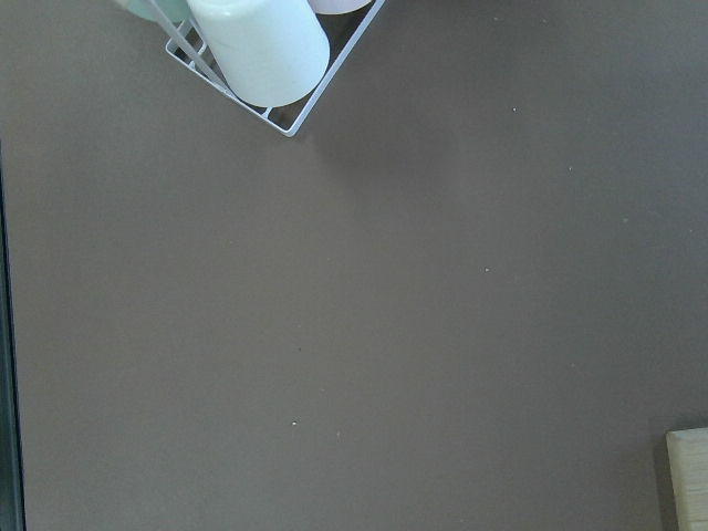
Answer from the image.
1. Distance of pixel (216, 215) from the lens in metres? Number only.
0.443
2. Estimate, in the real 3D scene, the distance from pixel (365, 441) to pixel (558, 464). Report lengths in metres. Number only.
0.156
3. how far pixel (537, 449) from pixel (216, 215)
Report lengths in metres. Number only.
0.330
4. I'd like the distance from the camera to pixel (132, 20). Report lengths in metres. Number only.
0.454
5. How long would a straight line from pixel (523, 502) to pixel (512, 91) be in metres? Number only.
0.337
